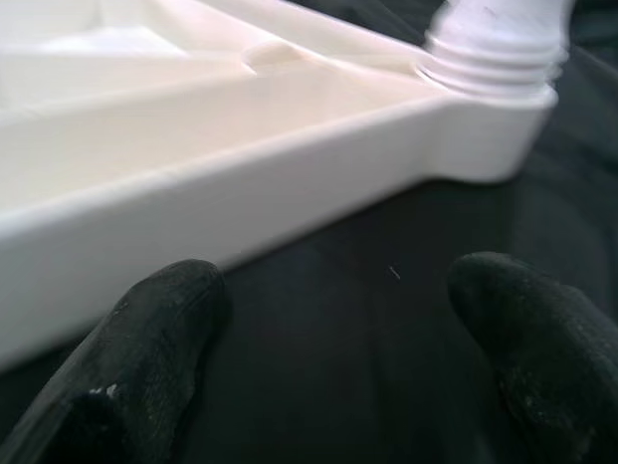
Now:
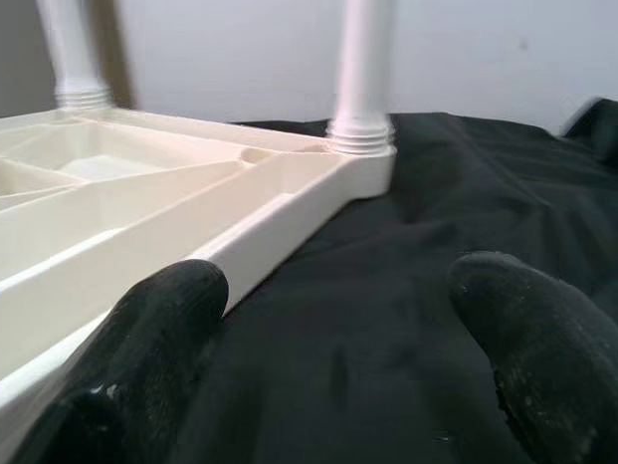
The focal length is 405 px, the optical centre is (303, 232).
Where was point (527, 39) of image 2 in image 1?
out of view
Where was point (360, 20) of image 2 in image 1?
out of view
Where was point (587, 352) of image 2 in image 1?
on the gripper
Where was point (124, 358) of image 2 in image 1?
on the gripper
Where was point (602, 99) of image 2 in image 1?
out of view
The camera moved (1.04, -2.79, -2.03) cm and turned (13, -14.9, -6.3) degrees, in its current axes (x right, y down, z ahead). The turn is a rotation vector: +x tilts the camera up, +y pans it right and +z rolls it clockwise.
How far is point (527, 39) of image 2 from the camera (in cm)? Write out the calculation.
Match in image 1: out of view, so can't triangulate
Depth by eye ≈ 44.4 cm
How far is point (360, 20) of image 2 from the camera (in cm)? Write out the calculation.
Match in image 1: out of view, so can't triangulate
Depth by eye ≈ 26.1 cm
